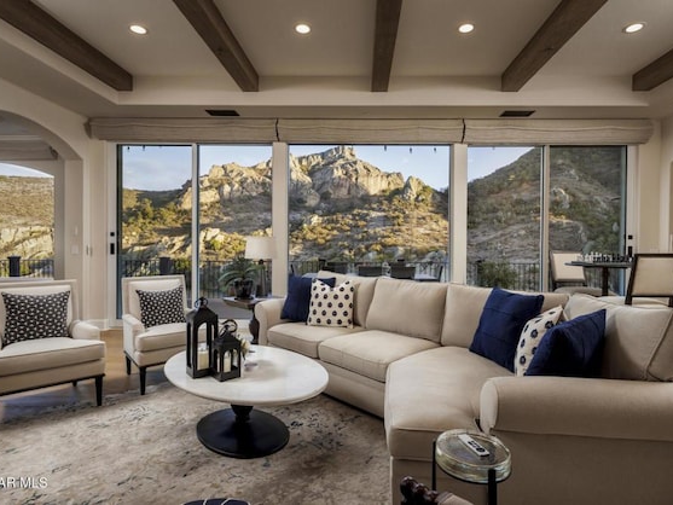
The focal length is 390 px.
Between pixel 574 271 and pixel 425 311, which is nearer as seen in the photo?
pixel 425 311

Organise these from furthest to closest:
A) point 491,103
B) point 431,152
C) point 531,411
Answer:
point 431,152 → point 491,103 → point 531,411

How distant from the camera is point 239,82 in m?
4.01

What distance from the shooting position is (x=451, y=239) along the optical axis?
4.85 meters

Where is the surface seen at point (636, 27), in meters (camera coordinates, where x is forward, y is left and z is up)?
(3.06, -2.41, 1.81)

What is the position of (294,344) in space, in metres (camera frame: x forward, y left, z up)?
(3.09, 0.33, -0.73)

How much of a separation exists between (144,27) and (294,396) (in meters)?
3.21

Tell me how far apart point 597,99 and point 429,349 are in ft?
11.3

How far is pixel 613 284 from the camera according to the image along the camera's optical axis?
491cm

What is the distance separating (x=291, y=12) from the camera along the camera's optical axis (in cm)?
304

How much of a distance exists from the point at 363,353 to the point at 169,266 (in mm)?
3538

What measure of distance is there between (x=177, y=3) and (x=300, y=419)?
2.90 meters

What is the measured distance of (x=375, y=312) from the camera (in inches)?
126

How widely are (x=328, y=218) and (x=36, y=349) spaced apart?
10.9 feet

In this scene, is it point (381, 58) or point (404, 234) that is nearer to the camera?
point (381, 58)

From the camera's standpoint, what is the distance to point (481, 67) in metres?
3.92

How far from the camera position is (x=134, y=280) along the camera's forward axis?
346 cm

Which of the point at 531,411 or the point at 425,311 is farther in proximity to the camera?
the point at 425,311

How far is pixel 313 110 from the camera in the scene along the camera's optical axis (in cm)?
444

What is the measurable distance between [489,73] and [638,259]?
91.3 inches

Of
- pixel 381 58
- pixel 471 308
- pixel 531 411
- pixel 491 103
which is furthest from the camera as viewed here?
pixel 491 103

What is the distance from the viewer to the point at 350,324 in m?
3.27

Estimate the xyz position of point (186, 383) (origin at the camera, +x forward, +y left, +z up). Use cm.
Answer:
(208, 78, -69)
